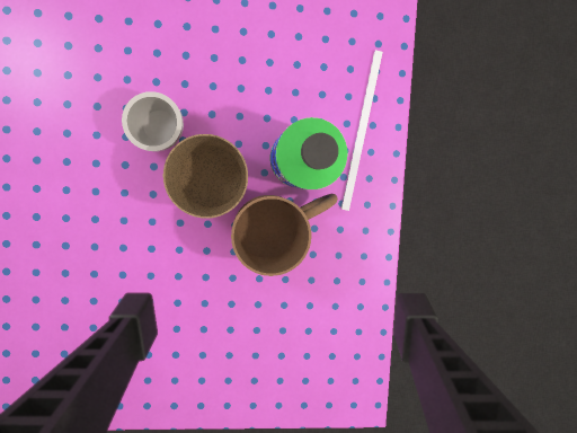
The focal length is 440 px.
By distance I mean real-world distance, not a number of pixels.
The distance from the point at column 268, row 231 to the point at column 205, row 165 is 0.102 m.
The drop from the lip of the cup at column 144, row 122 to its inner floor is 0.040 m.
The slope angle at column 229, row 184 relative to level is 0 degrees.
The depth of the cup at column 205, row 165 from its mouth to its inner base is 0.070 m.
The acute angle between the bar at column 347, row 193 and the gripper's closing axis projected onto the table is 78 degrees.
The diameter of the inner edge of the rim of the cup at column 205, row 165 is 0.077 m.
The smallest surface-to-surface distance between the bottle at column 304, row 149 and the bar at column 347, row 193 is 0.027 m.
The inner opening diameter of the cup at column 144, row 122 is 0.048 m.
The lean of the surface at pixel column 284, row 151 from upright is 35 degrees.
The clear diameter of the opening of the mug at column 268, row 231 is 0.073 m.
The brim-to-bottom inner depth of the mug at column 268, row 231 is 0.075 m.
